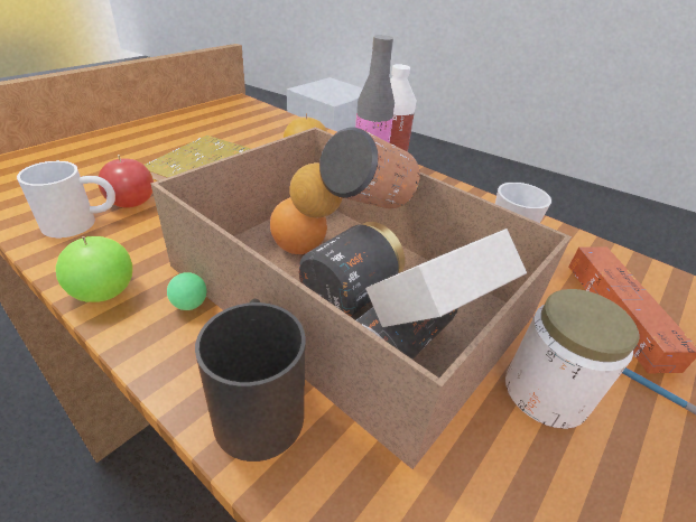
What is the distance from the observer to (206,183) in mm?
532

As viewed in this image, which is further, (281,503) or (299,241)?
(299,241)

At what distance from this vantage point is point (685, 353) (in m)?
0.456

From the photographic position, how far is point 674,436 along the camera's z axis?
1.367 feet

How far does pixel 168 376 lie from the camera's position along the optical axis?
42.6 centimetres

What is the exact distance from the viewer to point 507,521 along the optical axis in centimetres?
34.5

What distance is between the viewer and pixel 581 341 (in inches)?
13.78

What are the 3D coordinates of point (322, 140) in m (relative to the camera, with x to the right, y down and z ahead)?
(-0.038, -0.178, 0.636)

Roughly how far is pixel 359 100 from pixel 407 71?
0.359ft

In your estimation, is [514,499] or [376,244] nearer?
[514,499]

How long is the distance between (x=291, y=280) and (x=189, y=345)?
0.166 metres

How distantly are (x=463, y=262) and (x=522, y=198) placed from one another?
30.8cm

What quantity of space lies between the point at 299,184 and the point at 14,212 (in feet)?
1.466

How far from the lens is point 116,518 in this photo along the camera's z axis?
3.830 feet

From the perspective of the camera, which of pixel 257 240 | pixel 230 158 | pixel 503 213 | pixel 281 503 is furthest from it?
pixel 257 240

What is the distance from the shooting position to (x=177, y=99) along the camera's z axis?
3.157 ft

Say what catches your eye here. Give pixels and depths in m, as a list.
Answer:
- box [651, 320]: 0.487 m
- can [368, 169]: 0.437 m
- jar [571, 357]: 0.359 m

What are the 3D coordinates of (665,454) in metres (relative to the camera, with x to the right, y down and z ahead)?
(0.293, 0.179, 0.401)
